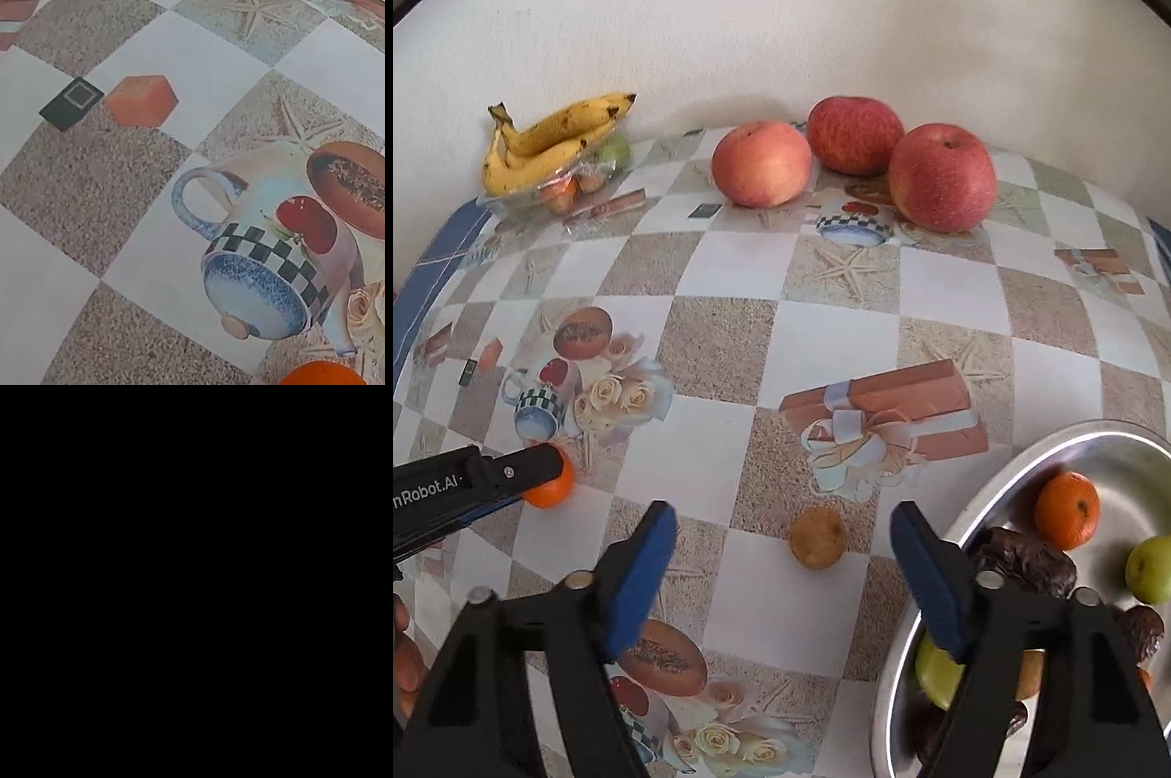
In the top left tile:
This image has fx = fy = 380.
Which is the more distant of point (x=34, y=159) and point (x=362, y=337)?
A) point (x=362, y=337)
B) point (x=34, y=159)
B)
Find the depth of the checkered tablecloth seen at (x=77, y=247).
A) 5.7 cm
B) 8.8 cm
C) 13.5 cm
C)
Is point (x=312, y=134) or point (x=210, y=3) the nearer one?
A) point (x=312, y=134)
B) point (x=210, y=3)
A)
